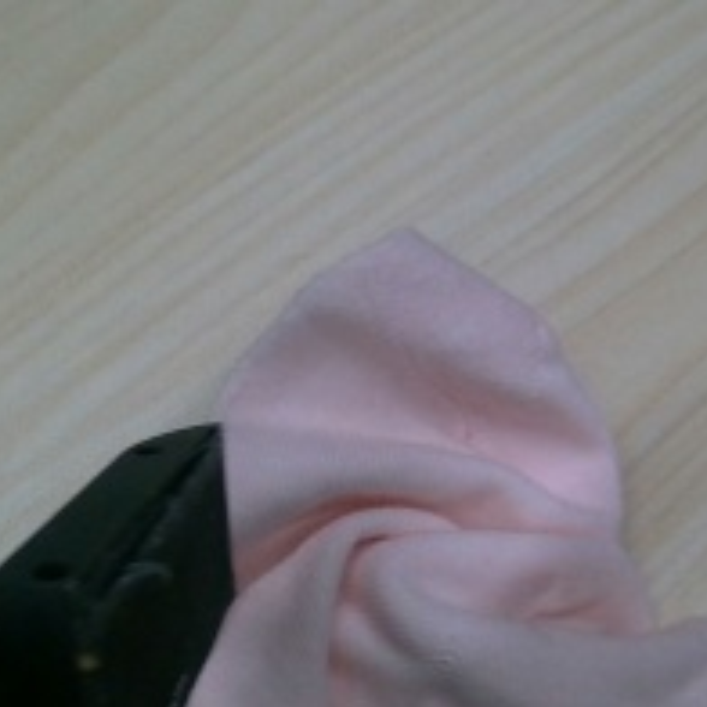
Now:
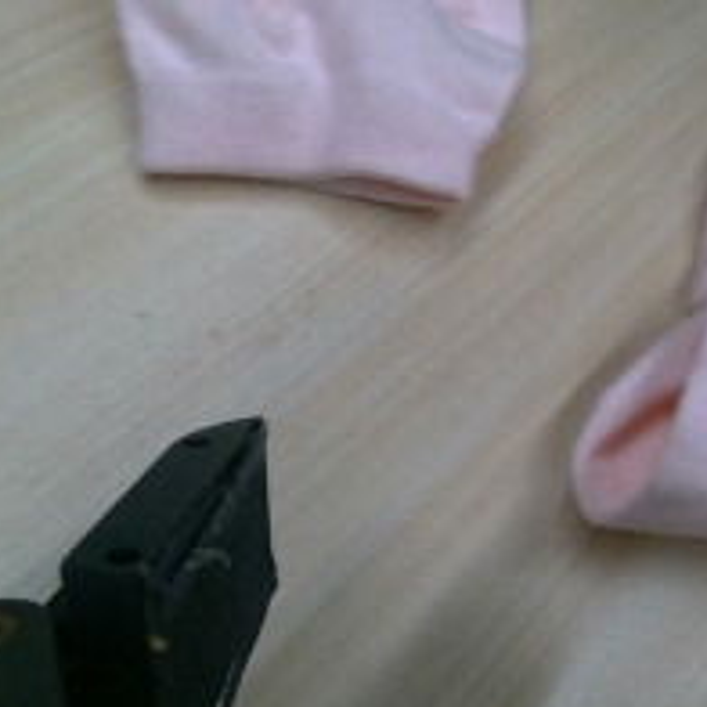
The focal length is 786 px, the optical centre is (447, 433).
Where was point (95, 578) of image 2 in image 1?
on the gripper
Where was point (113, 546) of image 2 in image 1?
on the gripper
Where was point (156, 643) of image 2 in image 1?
on the gripper
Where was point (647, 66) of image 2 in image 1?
out of view
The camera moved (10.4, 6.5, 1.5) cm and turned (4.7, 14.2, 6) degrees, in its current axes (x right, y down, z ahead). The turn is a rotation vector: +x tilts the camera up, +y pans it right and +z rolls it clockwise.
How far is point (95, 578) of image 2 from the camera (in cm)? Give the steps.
Same point in image 1: it moves with the camera, so can't triangulate
Depth by eye ≈ 6.5 cm
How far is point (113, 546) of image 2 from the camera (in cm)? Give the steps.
Same point in image 1: it moves with the camera, so can't triangulate
Depth by eye ≈ 6.8 cm
